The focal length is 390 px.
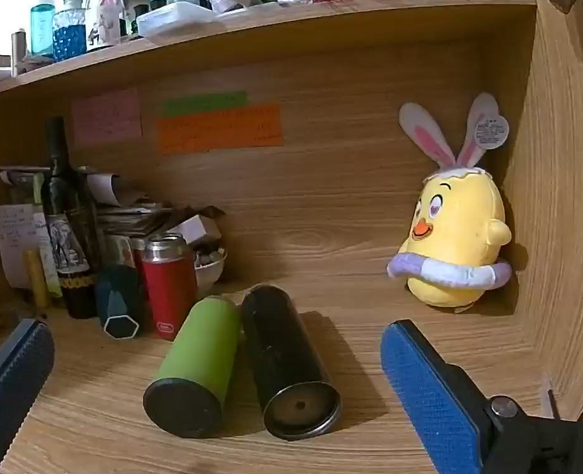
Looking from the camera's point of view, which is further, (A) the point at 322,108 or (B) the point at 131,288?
(A) the point at 322,108

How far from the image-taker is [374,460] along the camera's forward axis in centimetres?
26.5

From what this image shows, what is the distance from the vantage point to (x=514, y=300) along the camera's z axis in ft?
1.447

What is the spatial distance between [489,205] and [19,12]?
3.054 feet

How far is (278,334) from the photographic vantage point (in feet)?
1.157

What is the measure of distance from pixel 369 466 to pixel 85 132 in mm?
682

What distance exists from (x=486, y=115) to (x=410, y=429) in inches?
15.52

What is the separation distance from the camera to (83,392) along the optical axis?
343 mm

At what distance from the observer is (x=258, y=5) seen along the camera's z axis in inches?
12.95

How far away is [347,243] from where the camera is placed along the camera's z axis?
615mm

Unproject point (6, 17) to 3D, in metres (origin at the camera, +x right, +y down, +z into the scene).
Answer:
(-0.607, -0.491, 0.579)

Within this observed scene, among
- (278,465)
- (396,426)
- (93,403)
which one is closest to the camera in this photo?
(278,465)

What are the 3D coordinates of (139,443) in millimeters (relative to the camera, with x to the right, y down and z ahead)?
(-123, 182, 283)

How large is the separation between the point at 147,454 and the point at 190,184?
1.475 ft

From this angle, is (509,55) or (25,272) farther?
(25,272)

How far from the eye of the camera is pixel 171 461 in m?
0.266

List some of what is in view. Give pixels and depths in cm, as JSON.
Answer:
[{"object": "yellow plush chick", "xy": [456, 251], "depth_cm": 42.4}, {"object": "black cup", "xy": [287, 358], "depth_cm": 31.6}, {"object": "red flask", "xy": [169, 285], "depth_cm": 43.0}, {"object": "green cup", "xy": [197, 367], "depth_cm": 30.2}]

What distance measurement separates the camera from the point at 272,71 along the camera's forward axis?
0.548 metres
